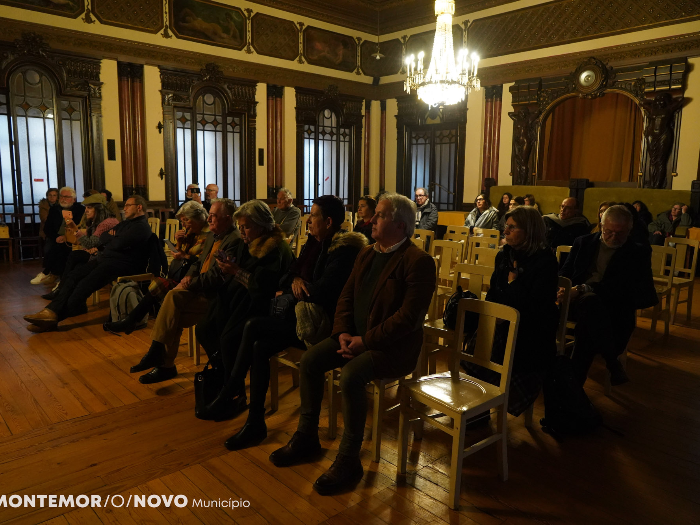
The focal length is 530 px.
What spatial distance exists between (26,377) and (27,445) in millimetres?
1062

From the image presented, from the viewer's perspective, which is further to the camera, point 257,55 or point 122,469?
point 257,55

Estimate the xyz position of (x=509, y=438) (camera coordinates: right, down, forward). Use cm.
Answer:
(87, 97, 289)

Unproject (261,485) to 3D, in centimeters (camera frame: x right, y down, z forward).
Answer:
(-41, 102, 242)

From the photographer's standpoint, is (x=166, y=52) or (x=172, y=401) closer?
(x=172, y=401)

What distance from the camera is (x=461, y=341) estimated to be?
2585 mm

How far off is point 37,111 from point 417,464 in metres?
8.58

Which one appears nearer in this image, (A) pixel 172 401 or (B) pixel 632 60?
(A) pixel 172 401

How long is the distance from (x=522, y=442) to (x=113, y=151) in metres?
8.47

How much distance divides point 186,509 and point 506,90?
32.6ft

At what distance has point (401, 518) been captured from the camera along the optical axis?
2204 millimetres

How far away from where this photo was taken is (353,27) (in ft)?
39.0

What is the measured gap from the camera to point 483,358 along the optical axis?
2531 mm

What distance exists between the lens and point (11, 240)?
8.24 m

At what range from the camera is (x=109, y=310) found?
5.44 meters

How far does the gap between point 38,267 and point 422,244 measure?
247 inches

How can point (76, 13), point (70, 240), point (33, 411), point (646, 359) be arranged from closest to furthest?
point (33, 411) < point (646, 359) < point (70, 240) < point (76, 13)

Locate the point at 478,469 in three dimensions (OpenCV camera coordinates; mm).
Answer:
(628, 1013, 2576)

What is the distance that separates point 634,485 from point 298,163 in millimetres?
9916

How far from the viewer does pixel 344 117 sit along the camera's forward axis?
12.1m

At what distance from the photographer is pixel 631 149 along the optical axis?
29.9ft

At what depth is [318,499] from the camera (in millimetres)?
2316

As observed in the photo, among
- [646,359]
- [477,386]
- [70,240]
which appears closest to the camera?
[477,386]
